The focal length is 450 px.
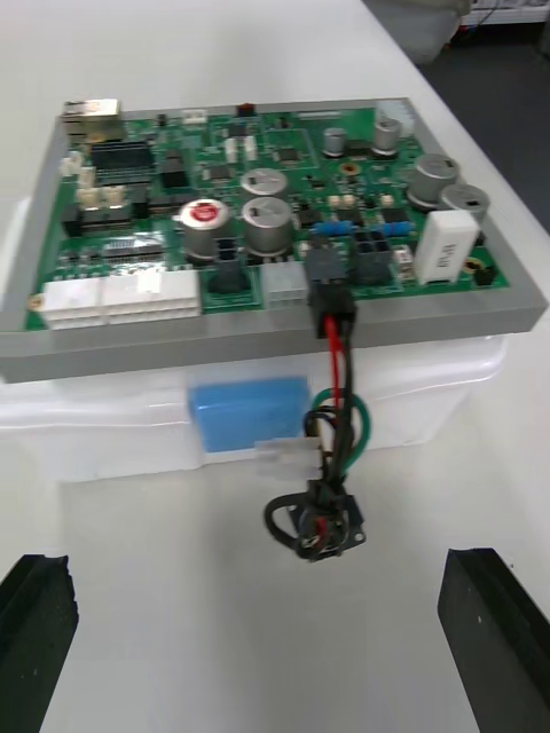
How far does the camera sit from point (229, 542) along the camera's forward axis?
26.0cm

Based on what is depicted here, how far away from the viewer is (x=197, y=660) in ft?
0.74

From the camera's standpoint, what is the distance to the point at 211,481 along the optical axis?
283mm

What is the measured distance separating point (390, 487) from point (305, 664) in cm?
10.9

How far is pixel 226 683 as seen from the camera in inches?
8.62

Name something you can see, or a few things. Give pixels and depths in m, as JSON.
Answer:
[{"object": "black plug", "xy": [331, 300], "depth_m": 0.142}]

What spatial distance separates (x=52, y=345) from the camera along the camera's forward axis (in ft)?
0.48

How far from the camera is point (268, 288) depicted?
0.15 meters

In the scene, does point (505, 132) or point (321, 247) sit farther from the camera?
point (505, 132)

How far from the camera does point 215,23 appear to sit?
29.41 inches

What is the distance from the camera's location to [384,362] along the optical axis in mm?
194

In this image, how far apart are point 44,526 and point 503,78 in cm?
340.9

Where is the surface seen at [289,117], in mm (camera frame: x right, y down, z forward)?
(10, -130, 235)

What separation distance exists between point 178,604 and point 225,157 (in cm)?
23.1

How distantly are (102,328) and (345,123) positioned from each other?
0.558 feet

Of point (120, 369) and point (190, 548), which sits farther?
point (190, 548)

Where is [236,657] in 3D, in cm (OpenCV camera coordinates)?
(-1.7, 14.9, 22.6)

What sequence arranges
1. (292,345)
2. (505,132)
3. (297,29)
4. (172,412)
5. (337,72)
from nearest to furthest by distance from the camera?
(292,345), (172,412), (337,72), (297,29), (505,132)
